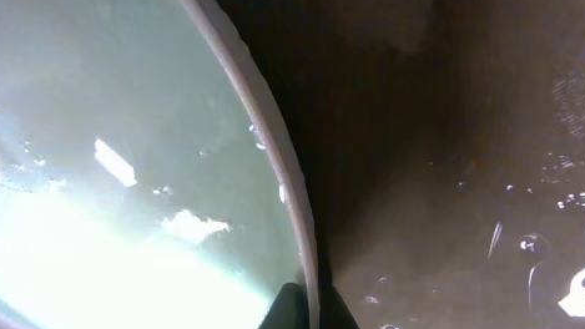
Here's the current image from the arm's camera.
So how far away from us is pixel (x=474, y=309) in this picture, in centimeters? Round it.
9
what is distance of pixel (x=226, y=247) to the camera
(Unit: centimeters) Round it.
10
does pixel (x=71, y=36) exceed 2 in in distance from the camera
yes
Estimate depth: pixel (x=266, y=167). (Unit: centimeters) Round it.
8
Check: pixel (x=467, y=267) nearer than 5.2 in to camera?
yes
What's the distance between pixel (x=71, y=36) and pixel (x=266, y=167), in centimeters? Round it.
5
